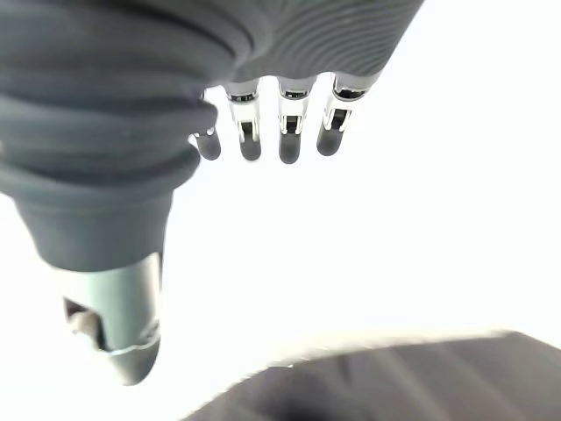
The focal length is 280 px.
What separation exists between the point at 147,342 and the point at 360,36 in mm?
110

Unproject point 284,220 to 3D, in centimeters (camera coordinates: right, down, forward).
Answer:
(3.4, -0.5, 52.5)

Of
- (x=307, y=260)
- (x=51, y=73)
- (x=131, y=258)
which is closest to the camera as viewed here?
(x=51, y=73)

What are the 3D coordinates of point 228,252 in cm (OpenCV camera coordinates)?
(-7.8, 5.9, 56.1)

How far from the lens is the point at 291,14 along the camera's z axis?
0.070 metres

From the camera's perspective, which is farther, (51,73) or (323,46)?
(323,46)

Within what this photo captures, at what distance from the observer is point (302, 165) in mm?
487

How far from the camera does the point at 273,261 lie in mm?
540

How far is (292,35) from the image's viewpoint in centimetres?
7.8

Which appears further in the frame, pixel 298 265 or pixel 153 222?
pixel 298 265

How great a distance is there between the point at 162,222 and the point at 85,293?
2.4 cm

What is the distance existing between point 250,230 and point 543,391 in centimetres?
43.4

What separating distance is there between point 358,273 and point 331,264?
4.8 cm

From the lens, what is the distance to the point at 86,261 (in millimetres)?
62

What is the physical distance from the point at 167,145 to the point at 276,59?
0.166ft

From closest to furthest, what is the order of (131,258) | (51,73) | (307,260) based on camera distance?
(51,73)
(131,258)
(307,260)

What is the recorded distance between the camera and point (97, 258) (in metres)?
0.062

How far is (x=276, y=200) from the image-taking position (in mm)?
525

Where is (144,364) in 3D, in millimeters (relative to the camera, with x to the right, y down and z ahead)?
(-38, 44, 87)

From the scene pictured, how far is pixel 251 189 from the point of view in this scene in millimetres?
535

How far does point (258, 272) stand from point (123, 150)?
509 millimetres

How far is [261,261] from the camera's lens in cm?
54.6

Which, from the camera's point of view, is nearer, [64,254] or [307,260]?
[64,254]
